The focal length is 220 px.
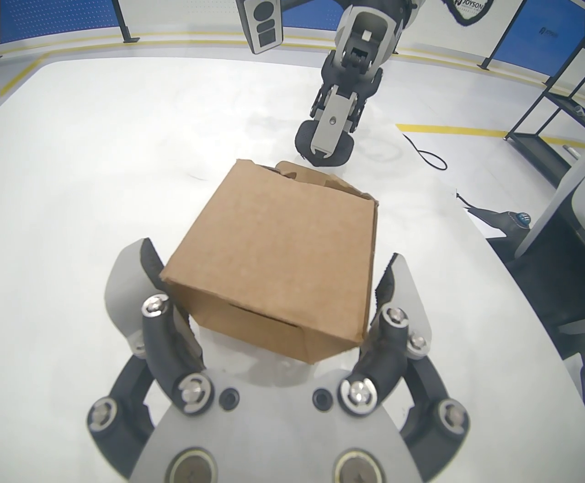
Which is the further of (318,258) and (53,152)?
(53,152)

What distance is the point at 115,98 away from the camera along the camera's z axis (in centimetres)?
29.3

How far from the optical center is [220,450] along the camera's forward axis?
1.93 inches

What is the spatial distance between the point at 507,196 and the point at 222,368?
6.001ft

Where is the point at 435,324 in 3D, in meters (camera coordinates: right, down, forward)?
(0.124, 0.063, 0.168)

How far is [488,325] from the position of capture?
17.3 cm

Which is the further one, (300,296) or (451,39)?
(451,39)

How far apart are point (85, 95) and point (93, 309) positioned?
1.111ft

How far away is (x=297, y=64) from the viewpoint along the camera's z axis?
6.458ft

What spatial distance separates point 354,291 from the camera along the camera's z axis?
8.6 centimetres

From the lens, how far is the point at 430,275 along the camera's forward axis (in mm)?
194

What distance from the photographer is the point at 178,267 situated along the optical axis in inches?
3.30

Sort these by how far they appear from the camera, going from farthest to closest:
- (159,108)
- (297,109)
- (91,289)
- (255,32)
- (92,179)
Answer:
(297,109), (159,108), (92,179), (255,32), (91,289)

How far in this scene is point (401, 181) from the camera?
0.878ft

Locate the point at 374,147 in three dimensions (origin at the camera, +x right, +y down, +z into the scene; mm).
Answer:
(134, -138, 302)

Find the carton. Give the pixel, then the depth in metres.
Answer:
(283, 248), 0.093 metres

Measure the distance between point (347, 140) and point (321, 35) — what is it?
315.9 cm

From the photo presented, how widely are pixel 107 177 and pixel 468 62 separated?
4.62 meters
